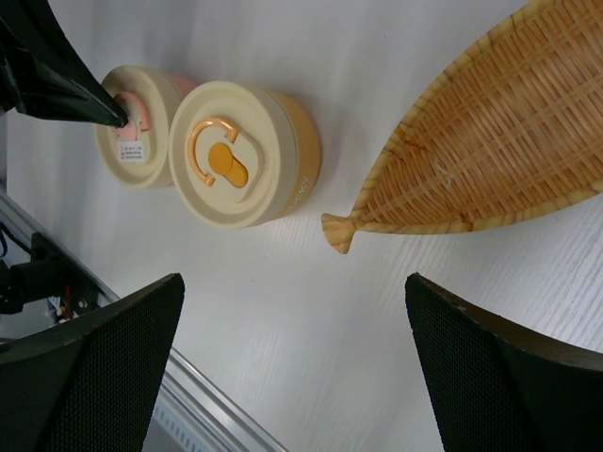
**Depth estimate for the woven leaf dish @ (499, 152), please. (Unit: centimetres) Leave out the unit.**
23.5

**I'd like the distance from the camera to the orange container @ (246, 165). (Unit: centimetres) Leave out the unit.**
27.8

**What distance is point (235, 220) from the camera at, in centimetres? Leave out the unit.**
29.5

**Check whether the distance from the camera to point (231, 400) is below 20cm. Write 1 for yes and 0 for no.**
0

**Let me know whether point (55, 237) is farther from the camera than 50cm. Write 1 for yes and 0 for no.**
1

